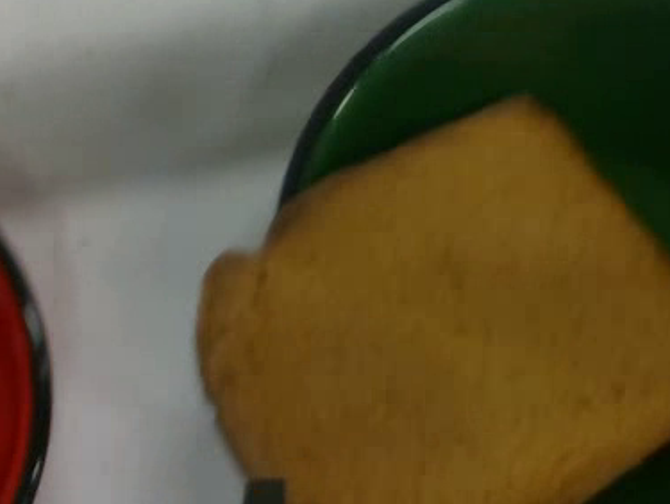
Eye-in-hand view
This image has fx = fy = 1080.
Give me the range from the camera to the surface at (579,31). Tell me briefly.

Seen from the camera, the surface at (579,31) lies at a depth of 290 mm.

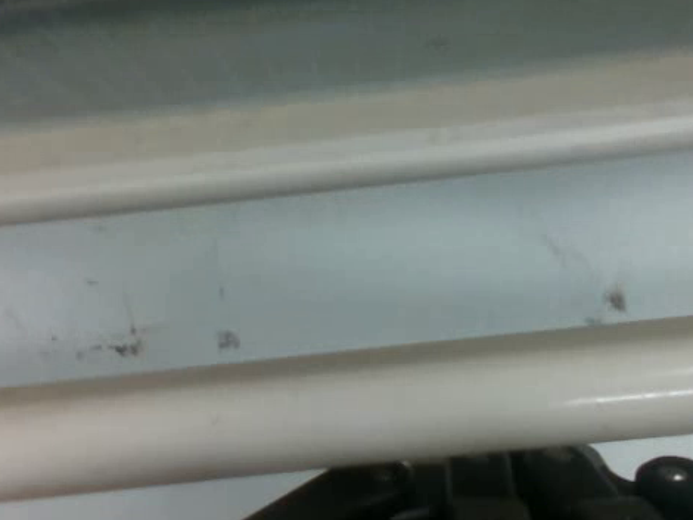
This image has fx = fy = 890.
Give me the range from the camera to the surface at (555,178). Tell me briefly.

Seen from the camera, the surface at (555,178) lies at a depth of 335 mm.

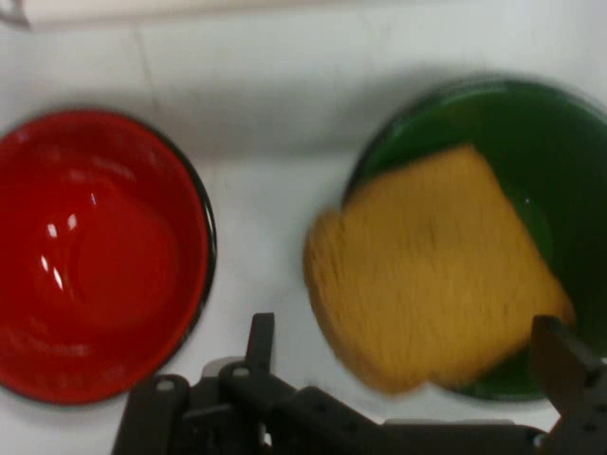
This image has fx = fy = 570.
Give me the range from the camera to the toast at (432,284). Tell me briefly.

Seen from the camera, the toast at (432,284) lies at a depth of 276 mm.

